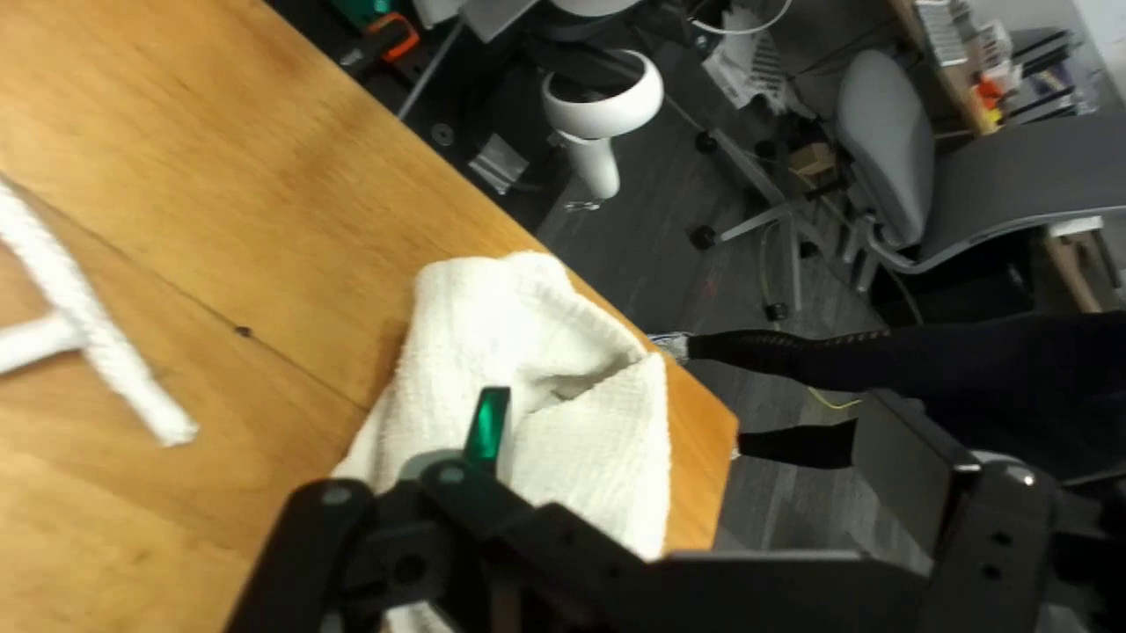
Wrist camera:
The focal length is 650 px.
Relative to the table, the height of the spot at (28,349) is 2 cm.
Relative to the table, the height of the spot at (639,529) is 9 cm.
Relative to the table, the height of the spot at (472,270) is 6 cm.
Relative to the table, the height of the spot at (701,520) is 0 cm.
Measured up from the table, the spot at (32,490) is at 0 cm.
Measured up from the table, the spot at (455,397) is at 5 cm.
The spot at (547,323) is 6 cm above the table.
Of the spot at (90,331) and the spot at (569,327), the spot at (569,327) is higher.
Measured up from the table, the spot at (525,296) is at 6 cm.
